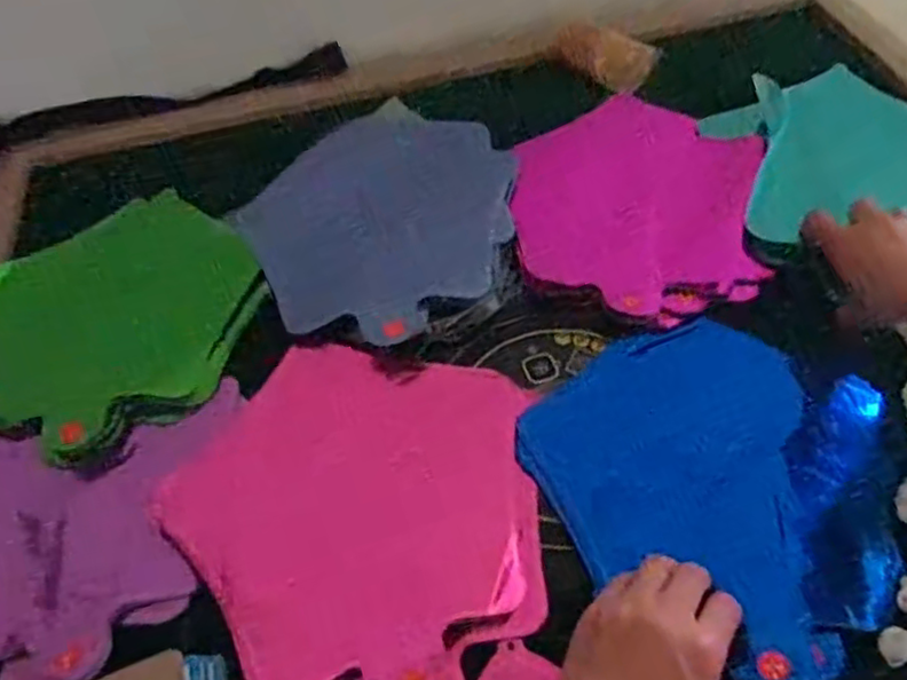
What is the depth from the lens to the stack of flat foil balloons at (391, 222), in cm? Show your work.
Edges: (273, 296), (514, 157)
True size across the view ≈ 23.7 cm
Size in the image = √((514 - 273)² + (296 - 157)²) = 278 px
Focal length ≈ 730 px
Distance = focal length × true size / size in the image = 730 × 23.7 / 278 = 62.2 cm
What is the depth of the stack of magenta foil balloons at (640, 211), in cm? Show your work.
Edges: (510, 206), (747, 206)
True size across the view ≈ 20.4 cm
Size in the image = 747 - 510 = 237 px
Distance = focal length × true size / size in the image = 730 × 20.4 / 237 = 62.8 cm
